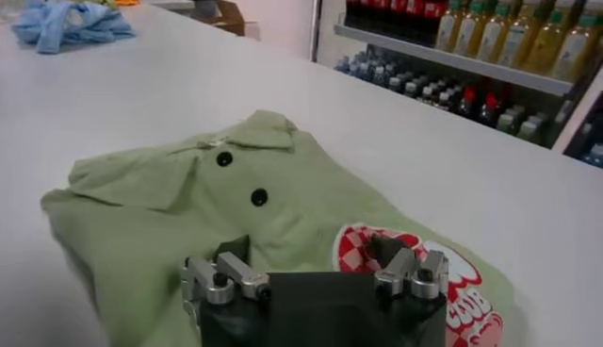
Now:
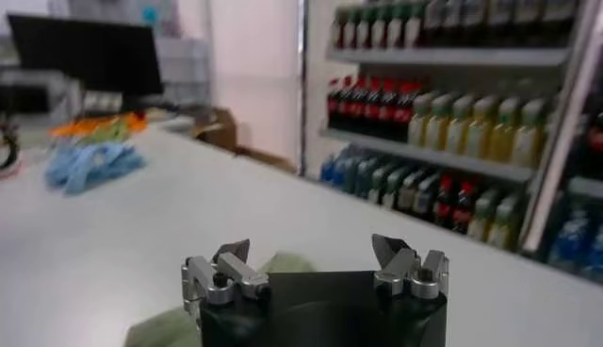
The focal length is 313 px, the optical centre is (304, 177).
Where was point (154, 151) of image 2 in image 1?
[144, 23]
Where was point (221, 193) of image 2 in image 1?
[216, 68]
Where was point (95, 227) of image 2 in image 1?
[69, 87]
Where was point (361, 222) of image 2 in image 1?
[372, 108]
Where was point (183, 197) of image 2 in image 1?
[172, 68]
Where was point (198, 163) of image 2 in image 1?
[193, 38]
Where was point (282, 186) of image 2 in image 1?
[286, 67]
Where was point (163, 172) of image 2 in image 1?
[152, 43]
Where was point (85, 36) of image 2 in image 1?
out of view
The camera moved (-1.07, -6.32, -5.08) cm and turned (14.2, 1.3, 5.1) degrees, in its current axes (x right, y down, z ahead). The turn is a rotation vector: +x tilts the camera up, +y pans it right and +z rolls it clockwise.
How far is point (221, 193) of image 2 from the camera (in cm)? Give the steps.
In image 1: (216, 68)
Lens distortion: small
Corrected for the turn = (216, 68) rotated by (-14.2, -1.3, -5.1) degrees = (207, 157)
Disparity in y = 157 - 193 = -36 px
Pixels from centre = 157 - 177 = -20 px
Depth = (focal length * move down - pixels from centre * move ahead) / disparity = (313 * (-6.32) - (-20) * (-5.08)) / (-36) = (-1978.16 - 101.6) / (-36) = -2079.76 / (-36) = 57.8 cm
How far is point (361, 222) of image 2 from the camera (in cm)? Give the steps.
In image 1: (372, 108)
Lens distortion: small
Corrected for the turn = (372, 108) rotated by (-14.2, -1.3, -5.1) degrees = (360, 181)
Disparity in y = 181 - 222 = -41 px
Pixels from centre = 181 - 177 = 4 px
Depth = (focal length * move down - pixels from centre * move ahead) / disparity = (313 * (-6.32) - 4 * (-5.08)) / (-41) = (-1978.16 - (-20.32)) / (-41) = -1957.84 / (-41) = 47.8 cm
